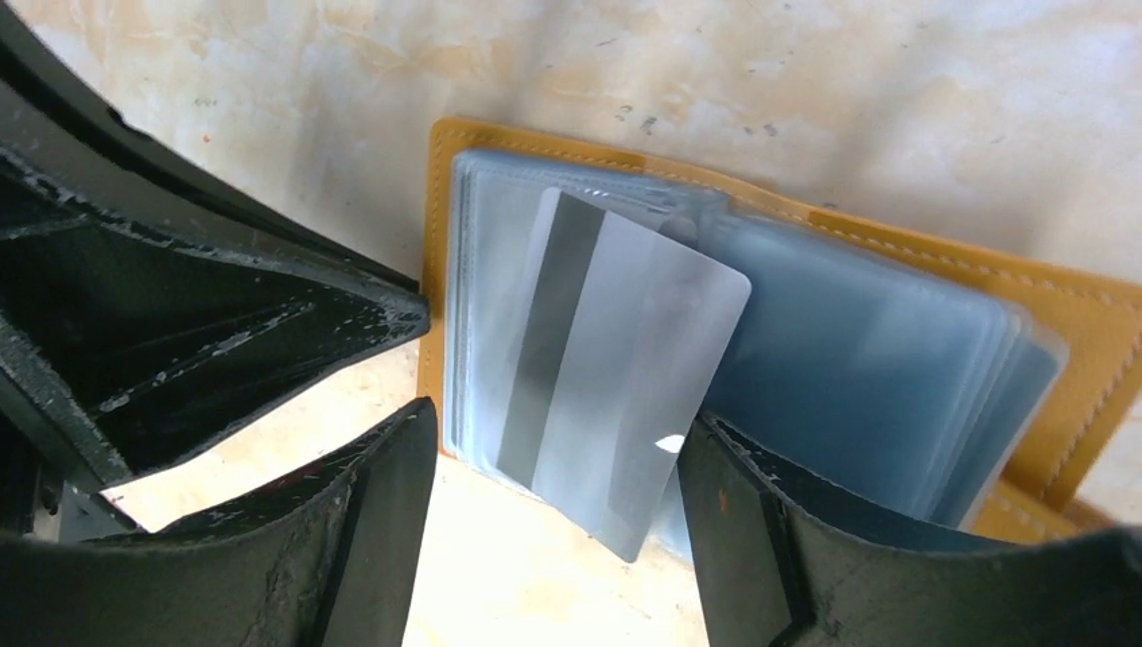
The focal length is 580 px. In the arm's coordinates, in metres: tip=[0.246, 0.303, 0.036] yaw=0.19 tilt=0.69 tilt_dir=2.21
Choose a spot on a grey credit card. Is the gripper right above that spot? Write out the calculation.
Grey credit card: at (618, 352)
Where the gripper would land: (557, 406)
Gap right in the image: about 0.017 m
Gap up in the image: about 0.018 m
Image right, in the arm's axes = (cos(yaw), sin(yaw)) = (cos(0.19), sin(0.19)) = (0.982, 0.189)
Image up, in the arm's axes = (-sin(yaw), cos(yaw)) = (-0.189, 0.982)
Move = gap right * image right + gap up * image up = 0.017 * (0.982, 0.189) + 0.018 * (-0.189, 0.982) = (0.013, 0.021) m
New position = tip + move = (0.246, 0.303) + (0.013, 0.021) = (0.259, 0.324) m
Length of the move = sqrt(0.013^2 + 0.021^2) = 0.025 m
Lined up (within 0.02 m)? 0.025 >= 0.02, so no
